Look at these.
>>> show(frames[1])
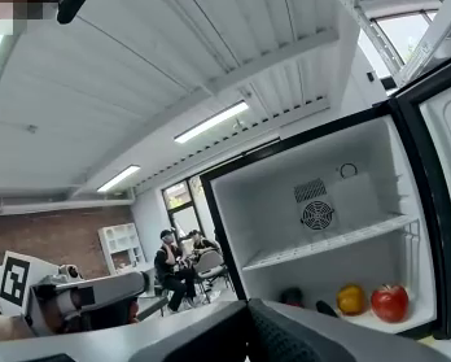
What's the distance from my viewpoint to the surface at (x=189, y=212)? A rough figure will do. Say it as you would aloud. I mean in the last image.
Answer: four hundred eight centimetres
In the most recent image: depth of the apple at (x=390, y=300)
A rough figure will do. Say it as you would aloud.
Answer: twenty-six centimetres
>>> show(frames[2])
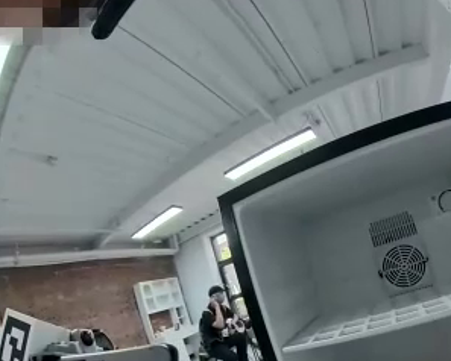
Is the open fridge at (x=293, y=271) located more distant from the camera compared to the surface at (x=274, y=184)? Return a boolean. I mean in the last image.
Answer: true
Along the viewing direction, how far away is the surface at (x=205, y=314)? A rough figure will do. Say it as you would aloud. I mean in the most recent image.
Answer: two hundred sixty-nine centimetres
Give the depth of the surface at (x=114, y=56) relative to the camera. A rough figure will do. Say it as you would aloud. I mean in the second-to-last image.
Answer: one hundred sixty-four centimetres
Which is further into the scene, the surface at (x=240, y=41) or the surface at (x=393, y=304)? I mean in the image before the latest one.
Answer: the surface at (x=240, y=41)
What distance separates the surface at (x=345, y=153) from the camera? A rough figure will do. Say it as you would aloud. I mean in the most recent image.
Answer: twenty-three centimetres
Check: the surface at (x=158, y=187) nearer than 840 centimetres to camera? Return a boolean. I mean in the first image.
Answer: true
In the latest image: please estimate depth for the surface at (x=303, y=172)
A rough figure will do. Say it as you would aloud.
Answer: twenty-six centimetres
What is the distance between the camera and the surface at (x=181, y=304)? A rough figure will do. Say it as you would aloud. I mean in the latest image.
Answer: four hundred thirty-seven centimetres
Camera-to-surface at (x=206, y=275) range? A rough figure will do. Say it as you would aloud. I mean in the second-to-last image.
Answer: two hundred eighty-six centimetres
